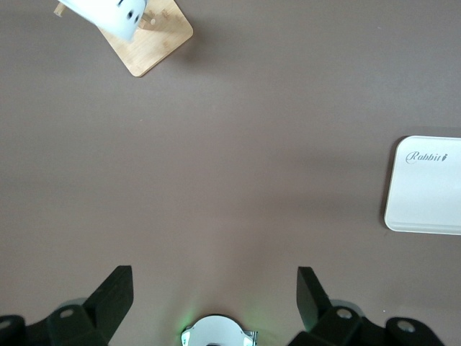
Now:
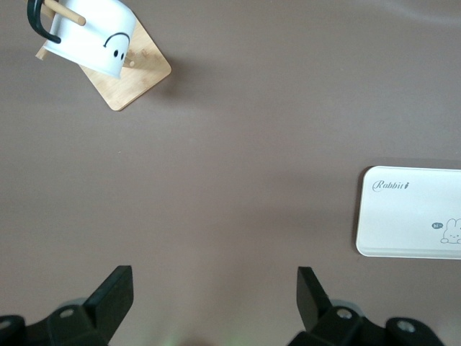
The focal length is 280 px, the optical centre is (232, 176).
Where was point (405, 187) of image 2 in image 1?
[443, 158]
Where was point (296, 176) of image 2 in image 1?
[323, 147]
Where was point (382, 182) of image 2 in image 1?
[416, 153]
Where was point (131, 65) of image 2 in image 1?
[151, 28]
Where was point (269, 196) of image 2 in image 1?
[294, 167]
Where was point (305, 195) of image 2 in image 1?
[332, 166]
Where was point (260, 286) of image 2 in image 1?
[282, 258]
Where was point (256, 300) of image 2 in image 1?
[277, 271]
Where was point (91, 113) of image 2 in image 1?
[111, 80]
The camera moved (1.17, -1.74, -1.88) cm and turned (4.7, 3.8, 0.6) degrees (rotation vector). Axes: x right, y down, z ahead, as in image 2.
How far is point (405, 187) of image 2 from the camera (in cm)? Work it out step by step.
Same point in image 1: (443, 158)
Lens distortion: small
With the camera's turn undone = (443, 158) rotated by (-4.7, -3.8, -0.6) degrees = (415, 179)
Parallax in x = 415 - 405 = 10 px
Pixels from centre = 415 - 232 = 183 px
Depth = (focal length · move right - pixels from centre · move ahead) / parallax = (280 · 1.17 - 183 · (-1.88)) / 10 = (327.6 - (-344.04)) / 10 = 671.64 / 10 = 67.2 cm
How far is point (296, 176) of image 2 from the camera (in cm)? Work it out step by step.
Same point in image 1: (323, 147)
Lens distortion: small
With the camera's turn undone = (323, 147) rotated by (-4.7, -3.8, -0.6) degrees = (302, 170)
Parallax in x = 302 - 296 = 6 px, too small to triangulate
Estimated depth ≈ 65.3 cm
